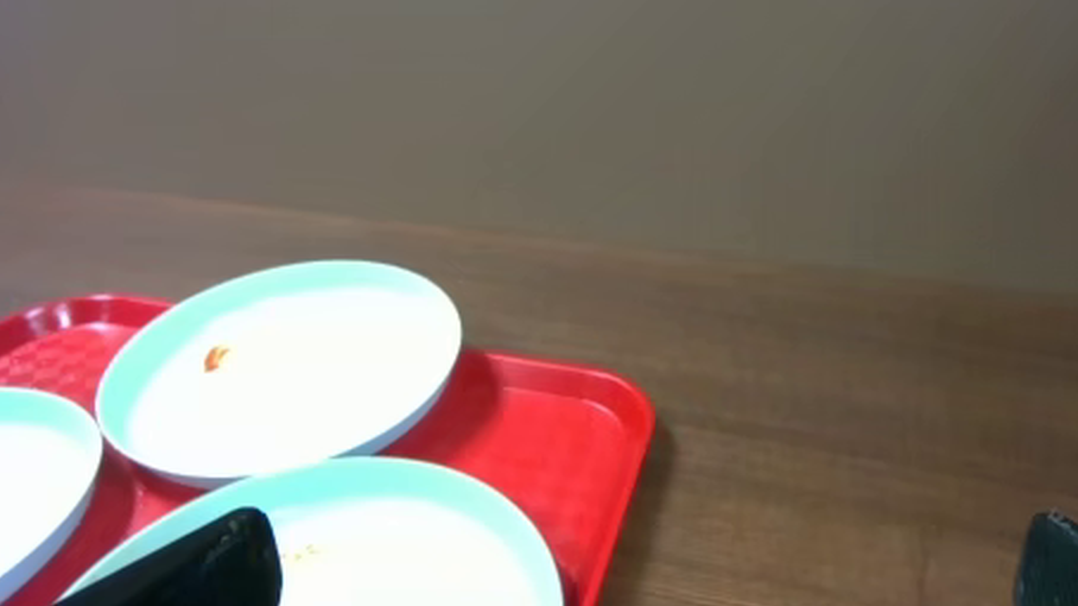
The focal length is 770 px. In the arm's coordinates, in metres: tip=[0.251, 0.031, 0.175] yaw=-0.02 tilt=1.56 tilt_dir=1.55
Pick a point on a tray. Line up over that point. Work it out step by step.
Tray: at (537, 424)
Going straight down, the gripper lands: below the image
Offset right in the image ~ -0.052 m
Offset up in the image ~ 0.265 m
Image right, in the arm's axes = (cos(yaw), sin(yaw)) = (cos(-0.02), sin(-0.02)) = (1.000, -0.020)
Image up, in the arm's axes = (-sin(yaw), cos(yaw)) = (0.020, 1.000)
Move = offset right * image right + offset up * image up = -0.052 * (1.000, -0.020) + 0.265 * (0.020, 1.000) = (-0.047, 0.266) m
Target = tip + move = (0.251, 0.031) + (-0.047, 0.266) = (0.204, 0.297) m
Distance to move = sqrt((-0.047)**2 + 0.266**2) = 0.270 m
Already lined up (within 0.02 m)? 0.270 >= 0.02, so no
